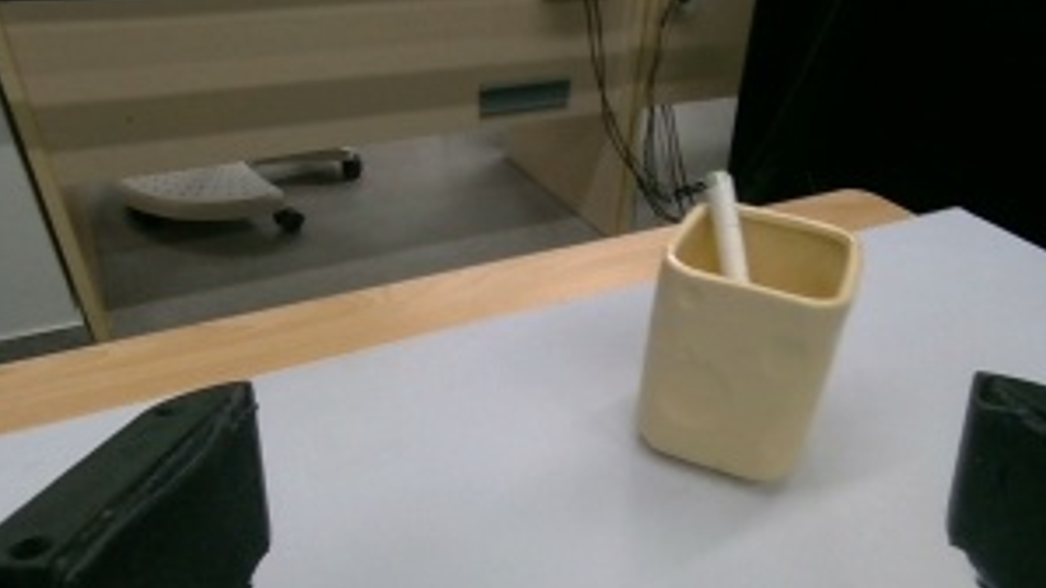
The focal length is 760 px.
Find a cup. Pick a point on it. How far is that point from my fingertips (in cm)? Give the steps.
Where the fingertips would meet: pixel (593, 414), depth: about 11.4 cm
Cup: pixel (743, 337), depth: about 32.6 cm
Ahead = object depth - fingertip depth = 32.6 - 11.4 = 21.2 cm
Right of the fingertips: about 8.2 cm
Down from the fingertips: about -1.9 cm
Total distance = sqrt(ahead^2 + right^2 + down^2) = sqrt(21.2^2 + 8.2^2 + (-1.9)^2) = 22.8 cm
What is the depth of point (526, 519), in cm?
35.4
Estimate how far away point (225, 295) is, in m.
1.622
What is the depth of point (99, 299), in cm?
144.3
